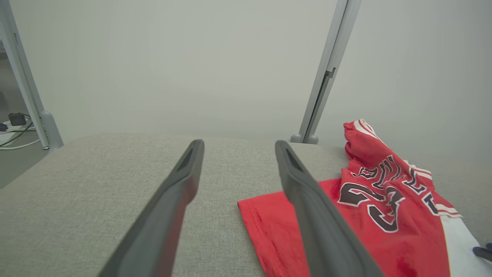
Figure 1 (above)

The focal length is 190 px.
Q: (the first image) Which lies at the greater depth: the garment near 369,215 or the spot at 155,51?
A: the spot at 155,51
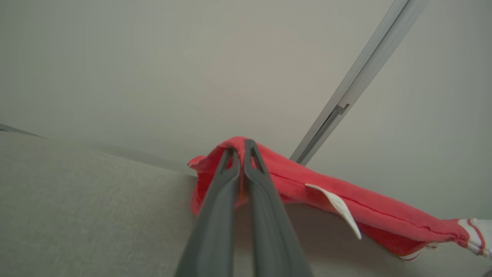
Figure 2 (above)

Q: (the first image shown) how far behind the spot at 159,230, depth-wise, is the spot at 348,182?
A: 0.222m
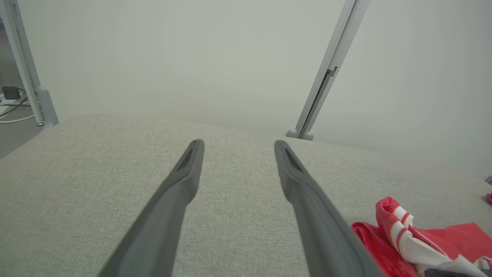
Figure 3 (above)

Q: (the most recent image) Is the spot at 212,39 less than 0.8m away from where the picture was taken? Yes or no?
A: yes
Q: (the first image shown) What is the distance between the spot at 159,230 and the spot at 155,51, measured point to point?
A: 0.679m
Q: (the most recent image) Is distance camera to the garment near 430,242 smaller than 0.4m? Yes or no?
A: yes
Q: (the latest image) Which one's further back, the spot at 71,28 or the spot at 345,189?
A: the spot at 71,28
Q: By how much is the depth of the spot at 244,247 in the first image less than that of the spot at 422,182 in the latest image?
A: 0.172m
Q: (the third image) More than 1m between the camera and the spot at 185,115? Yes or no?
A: no
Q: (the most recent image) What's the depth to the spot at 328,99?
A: 0.710m
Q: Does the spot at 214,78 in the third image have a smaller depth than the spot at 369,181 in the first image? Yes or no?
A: no
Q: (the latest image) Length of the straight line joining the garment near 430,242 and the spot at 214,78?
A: 0.647m
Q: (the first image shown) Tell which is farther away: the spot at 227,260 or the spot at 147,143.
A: the spot at 147,143
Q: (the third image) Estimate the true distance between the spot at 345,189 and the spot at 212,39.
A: 0.560m
